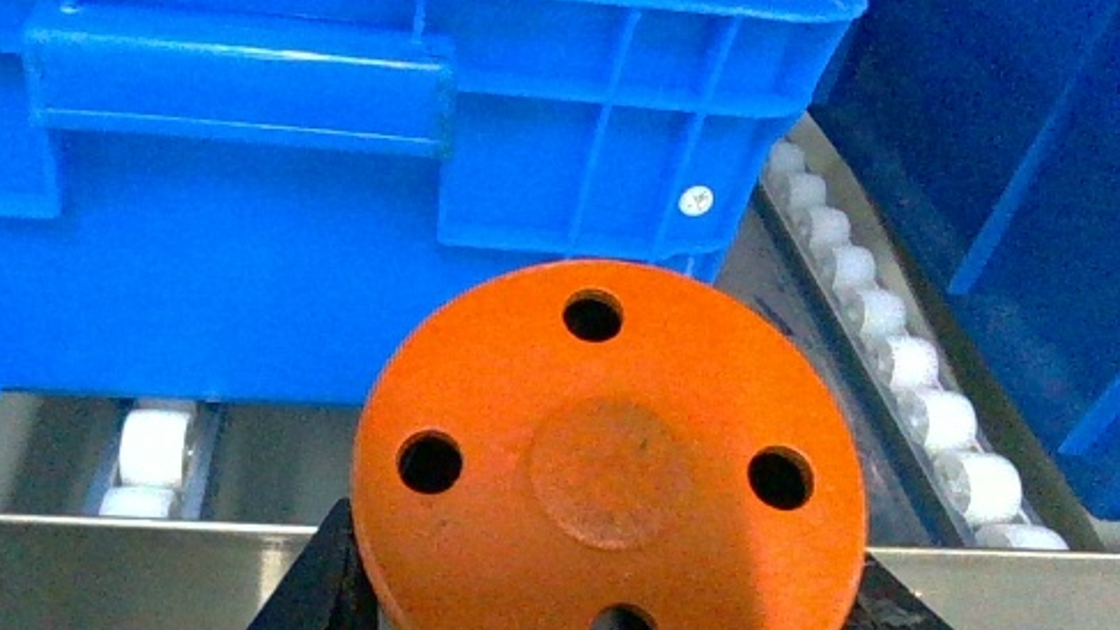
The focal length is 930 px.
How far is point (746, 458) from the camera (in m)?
0.073
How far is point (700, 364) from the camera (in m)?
0.077
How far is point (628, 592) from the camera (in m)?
0.070
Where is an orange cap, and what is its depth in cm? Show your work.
Pixel: (605, 500)
Opposite edges: (355, 515), (865, 497)
Apparent size = sqrt((865 - 355)^2 + (515 - 497)^2) = 510 px
Physical size ≈ 4.1 cm
Depth = focal length * physical size / apparent size = 930 * 4.1 / 510 = 7.5 cm
